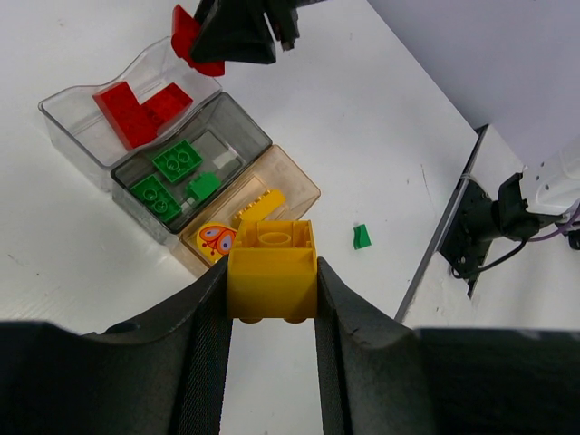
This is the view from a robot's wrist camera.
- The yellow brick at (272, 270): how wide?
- 3.0 centimeters.
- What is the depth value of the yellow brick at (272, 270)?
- 12.0 centimeters.
